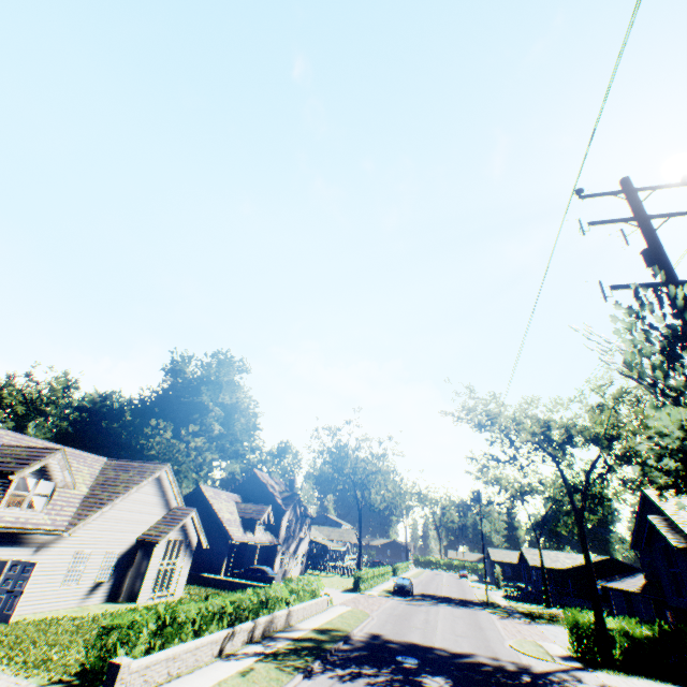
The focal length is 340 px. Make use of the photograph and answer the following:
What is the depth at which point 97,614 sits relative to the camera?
656 inches

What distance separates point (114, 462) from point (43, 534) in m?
8.70

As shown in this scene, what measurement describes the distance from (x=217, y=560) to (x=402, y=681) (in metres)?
23.2

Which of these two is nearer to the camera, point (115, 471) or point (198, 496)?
point (115, 471)

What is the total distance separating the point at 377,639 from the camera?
1914cm

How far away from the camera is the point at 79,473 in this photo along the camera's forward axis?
21.6m

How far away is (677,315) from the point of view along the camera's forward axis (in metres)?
4.97

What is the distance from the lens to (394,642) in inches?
744

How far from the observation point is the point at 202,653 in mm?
12578

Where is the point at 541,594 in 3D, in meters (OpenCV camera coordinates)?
(27.89, 35.30, 48.38)

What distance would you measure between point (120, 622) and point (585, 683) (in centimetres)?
2018

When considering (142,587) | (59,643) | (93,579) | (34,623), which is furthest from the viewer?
(142,587)

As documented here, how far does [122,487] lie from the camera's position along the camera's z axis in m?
21.0

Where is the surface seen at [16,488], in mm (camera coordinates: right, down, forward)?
(-21455, 9547, 22547)

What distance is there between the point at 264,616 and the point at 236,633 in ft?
9.19

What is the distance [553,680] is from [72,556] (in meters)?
24.3

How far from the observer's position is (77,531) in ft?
59.7

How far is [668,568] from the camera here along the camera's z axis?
25.8 metres

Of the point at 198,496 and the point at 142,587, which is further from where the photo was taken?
the point at 198,496

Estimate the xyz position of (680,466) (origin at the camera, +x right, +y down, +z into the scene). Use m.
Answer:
(6.62, 2.42, 6.76)

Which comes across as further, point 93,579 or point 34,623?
point 93,579

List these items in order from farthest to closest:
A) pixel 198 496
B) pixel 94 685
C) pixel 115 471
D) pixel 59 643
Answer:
pixel 198 496
pixel 115 471
pixel 59 643
pixel 94 685

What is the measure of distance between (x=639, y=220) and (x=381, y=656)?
20072mm
